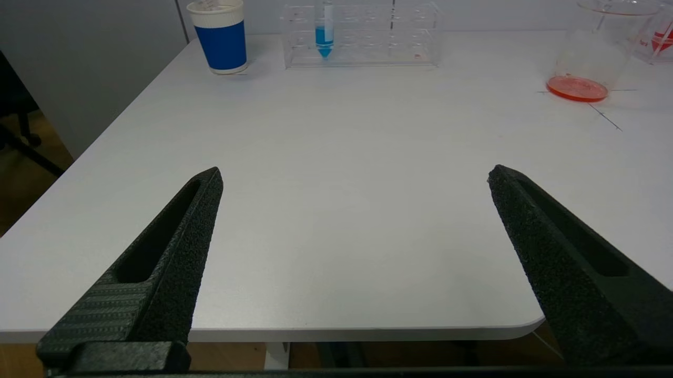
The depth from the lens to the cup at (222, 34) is 0.480 metres.
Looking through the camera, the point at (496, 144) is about 0.365 metres away.
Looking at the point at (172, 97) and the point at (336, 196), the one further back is the point at (172, 97).
